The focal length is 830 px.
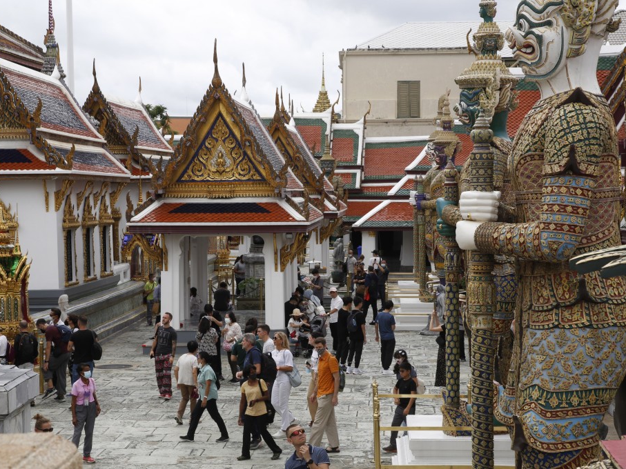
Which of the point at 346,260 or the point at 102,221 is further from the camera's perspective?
the point at 346,260

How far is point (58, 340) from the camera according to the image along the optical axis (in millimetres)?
13045

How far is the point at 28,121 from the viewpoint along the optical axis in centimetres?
1882

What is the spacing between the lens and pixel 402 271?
33720mm

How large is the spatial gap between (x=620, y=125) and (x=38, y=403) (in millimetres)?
9713

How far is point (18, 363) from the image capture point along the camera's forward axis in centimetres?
1238

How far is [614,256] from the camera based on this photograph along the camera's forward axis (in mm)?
2690

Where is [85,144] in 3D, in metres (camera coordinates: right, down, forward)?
(-6.19, -2.46, 22.42)

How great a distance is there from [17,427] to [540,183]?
4.57 meters

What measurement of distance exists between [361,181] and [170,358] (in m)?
24.8

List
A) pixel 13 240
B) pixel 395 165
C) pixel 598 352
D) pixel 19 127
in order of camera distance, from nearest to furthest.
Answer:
1. pixel 598 352
2. pixel 13 240
3. pixel 19 127
4. pixel 395 165

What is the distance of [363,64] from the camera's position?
173ft

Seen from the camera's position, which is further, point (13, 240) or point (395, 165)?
point (395, 165)

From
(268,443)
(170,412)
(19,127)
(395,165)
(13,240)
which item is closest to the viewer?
(268,443)

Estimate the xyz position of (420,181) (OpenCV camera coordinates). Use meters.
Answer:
(2.85, -1.42, 21.94)

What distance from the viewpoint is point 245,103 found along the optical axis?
2216cm

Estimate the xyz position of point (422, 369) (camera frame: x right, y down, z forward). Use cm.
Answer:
(204, 252, 1543)

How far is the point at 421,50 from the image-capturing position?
52.5m

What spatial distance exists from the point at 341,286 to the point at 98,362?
515 inches

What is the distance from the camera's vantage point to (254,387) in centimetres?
980

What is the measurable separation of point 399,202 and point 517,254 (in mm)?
27789

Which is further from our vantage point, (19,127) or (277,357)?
(19,127)

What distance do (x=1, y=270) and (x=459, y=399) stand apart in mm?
9615
